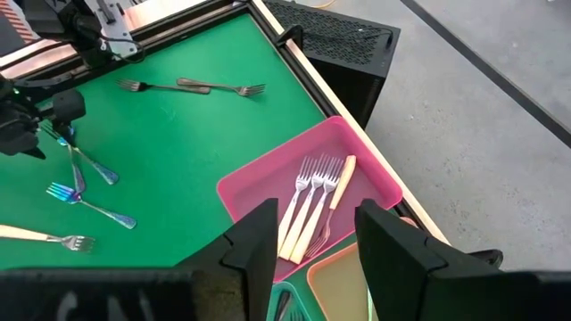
Estimate the camera's range to pixel x=345, y=204. In metres, please. Roughly is fine. Answer in a sentence.
As far as I can tell, pixel x=345, y=204 is 0.5 m from the camera.

Work out which of pixel x=505, y=237 and pixel x=370, y=32 is closer to the camera. Answer in a sentence.
Depth-wise, of pixel x=505, y=237 and pixel x=370, y=32, the nearer is pixel x=370, y=32.

What distance is there between pixel x=432, y=153 and pixel x=82, y=28? In metres, please. Roughly is fine. Answer in a sentence.
The distance from pixel x=432, y=153 to pixel x=82, y=28 is 1.5 m.

